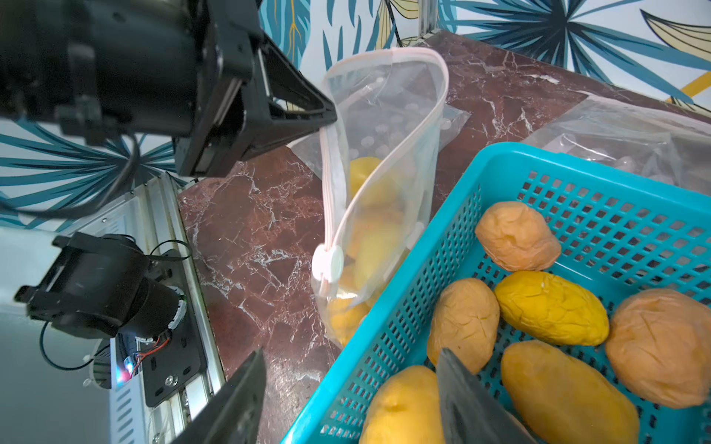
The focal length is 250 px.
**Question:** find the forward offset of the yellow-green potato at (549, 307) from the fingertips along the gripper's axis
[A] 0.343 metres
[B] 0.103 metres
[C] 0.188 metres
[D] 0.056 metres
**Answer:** [B]

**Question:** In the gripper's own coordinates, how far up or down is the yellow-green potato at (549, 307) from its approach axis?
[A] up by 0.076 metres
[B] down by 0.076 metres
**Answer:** [B]

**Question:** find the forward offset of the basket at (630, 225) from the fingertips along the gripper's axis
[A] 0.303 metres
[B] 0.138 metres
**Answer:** [B]

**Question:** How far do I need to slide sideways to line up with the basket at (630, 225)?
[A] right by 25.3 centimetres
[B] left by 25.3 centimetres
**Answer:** [A]

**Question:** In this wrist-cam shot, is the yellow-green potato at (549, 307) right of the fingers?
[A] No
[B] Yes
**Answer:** [B]

